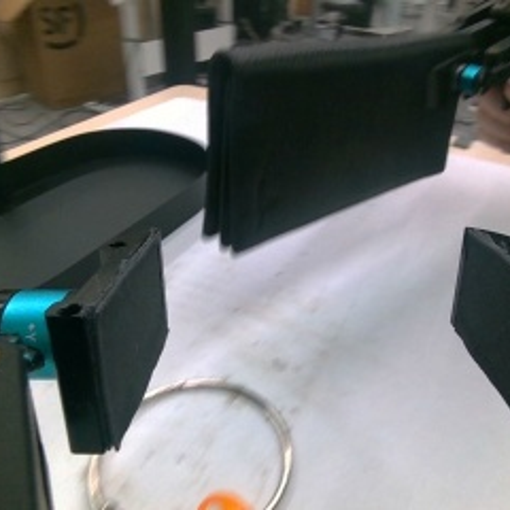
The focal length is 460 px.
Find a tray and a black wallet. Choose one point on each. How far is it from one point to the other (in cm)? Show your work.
Tray: at (5, 230), depth ≈ 35.7 cm
Black wallet: at (330, 111), depth ≈ 23.3 cm
Difference across the image ≈ 24.2 cm
Depth difference = 35.7 − 23.3 = 12.4 cm
Straight-line distance = √(difference across the image² + depth difference²) = √(24.2² + 12.4²) = 27.2 cm
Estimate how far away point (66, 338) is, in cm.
7.1
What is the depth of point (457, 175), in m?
0.477
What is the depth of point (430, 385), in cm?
25.1
